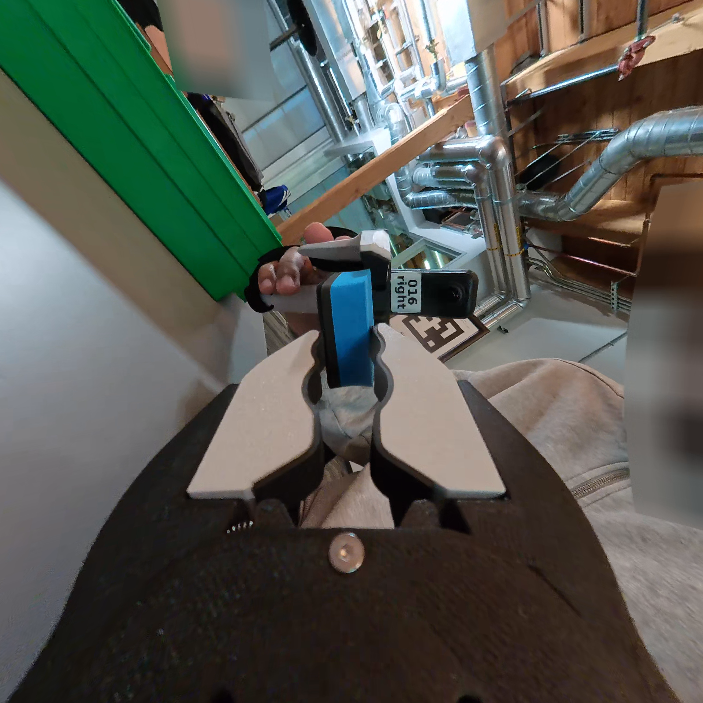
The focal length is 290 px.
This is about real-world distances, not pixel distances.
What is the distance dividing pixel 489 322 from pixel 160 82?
128.79 inches

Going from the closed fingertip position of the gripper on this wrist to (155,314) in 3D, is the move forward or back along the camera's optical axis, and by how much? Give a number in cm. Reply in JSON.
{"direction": "forward", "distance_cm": 7.5}

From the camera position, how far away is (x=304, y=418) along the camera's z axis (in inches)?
3.18

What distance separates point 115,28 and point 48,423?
30.8 centimetres

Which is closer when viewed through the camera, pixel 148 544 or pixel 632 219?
pixel 148 544

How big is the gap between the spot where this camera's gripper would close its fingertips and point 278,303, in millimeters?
124

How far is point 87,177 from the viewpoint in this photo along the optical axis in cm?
25.0

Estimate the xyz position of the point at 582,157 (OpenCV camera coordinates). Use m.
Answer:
(2.095, -1.763, 2.677)

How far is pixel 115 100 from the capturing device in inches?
9.76

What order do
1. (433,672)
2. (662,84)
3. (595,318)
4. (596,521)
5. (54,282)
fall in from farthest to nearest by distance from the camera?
(595,318), (662,84), (596,521), (54,282), (433,672)

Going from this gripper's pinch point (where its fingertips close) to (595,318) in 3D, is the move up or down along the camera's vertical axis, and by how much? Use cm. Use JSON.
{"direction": "up", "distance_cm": 29.5}

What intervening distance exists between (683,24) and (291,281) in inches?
104.57

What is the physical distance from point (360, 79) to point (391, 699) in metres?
5.741

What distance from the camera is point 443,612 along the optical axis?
4.3 centimetres

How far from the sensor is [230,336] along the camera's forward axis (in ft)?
1.053

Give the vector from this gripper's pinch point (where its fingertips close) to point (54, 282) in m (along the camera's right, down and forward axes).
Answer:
(-0.152, -0.026, 0.008)

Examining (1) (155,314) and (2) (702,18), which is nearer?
(1) (155,314)

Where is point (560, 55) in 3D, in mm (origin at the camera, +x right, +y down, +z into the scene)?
(1580, -2238, 2227)

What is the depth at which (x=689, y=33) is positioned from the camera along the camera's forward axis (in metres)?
1.480

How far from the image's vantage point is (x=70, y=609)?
0.154 feet

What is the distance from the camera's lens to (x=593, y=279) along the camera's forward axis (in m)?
2.923

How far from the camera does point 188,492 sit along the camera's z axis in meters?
0.063

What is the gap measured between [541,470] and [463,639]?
1.59 inches

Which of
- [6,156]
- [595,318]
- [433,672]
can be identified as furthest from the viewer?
[595,318]

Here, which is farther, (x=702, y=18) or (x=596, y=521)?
(x=702, y=18)

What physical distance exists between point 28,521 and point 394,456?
113 mm

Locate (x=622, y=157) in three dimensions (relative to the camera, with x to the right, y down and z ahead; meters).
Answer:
(1.563, -1.119, 1.703)
